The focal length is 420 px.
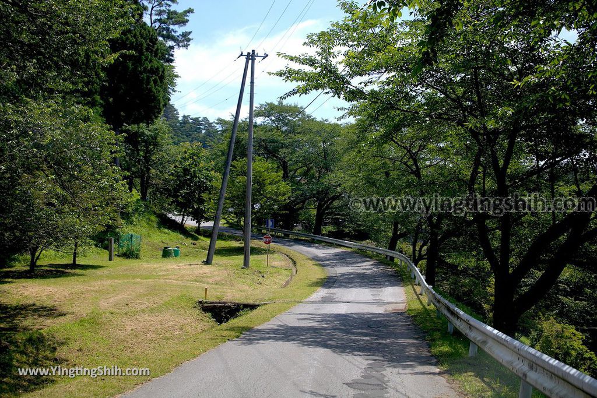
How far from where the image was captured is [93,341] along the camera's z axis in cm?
1074

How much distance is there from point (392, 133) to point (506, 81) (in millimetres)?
3026

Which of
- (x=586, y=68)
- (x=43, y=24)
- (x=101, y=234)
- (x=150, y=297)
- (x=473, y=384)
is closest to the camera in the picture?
(x=473, y=384)

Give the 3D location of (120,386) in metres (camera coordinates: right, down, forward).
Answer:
(-2.74, 2.88, 6.51)

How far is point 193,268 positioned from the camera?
79.4 ft

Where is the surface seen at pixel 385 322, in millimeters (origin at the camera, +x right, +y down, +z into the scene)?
(2404, 3432, 11766)

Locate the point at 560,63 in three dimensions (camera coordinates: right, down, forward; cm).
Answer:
(506, -261, 818)

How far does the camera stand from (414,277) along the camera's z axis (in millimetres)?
21141

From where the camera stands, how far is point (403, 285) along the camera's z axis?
20.4m

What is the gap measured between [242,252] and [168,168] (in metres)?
11.9

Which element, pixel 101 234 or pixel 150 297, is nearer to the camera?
pixel 150 297

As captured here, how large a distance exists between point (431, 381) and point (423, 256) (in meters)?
22.3

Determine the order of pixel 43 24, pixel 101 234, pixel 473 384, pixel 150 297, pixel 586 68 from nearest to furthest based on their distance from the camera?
pixel 473 384, pixel 586 68, pixel 43 24, pixel 150 297, pixel 101 234

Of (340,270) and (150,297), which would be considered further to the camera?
(340,270)

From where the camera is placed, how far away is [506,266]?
34.3 ft

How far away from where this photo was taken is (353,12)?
10406 mm

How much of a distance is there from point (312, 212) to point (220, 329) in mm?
43354

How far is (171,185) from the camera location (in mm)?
42000

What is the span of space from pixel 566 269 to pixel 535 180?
479 centimetres

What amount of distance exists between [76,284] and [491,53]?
15545mm

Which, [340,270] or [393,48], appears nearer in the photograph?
[393,48]

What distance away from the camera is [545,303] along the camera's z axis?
18016 mm

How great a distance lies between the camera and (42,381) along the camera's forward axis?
7809mm
